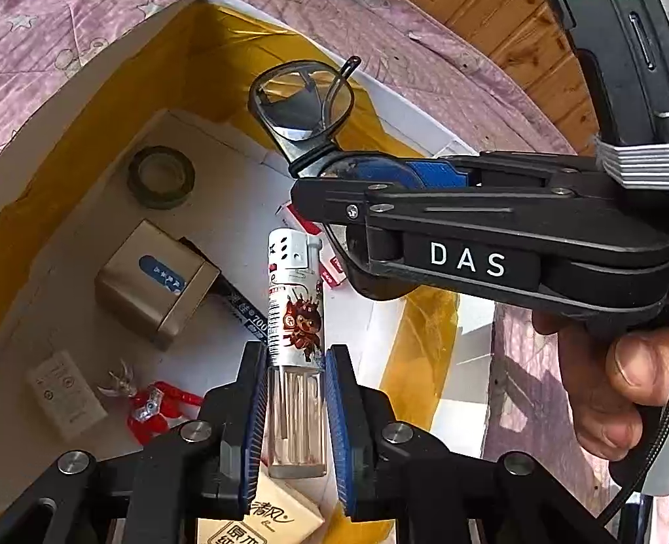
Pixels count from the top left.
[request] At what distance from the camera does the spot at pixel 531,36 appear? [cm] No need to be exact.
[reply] Around 50 centimeters.
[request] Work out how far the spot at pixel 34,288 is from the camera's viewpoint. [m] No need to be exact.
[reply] Around 0.18 meters.
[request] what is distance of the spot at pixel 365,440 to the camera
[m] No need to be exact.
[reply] Around 0.08 meters.
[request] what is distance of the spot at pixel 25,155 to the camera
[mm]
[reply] Around 119 millimeters.
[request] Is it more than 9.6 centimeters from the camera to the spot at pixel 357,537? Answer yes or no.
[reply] Yes.
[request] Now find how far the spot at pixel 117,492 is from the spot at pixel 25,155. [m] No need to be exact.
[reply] Around 0.13 meters.
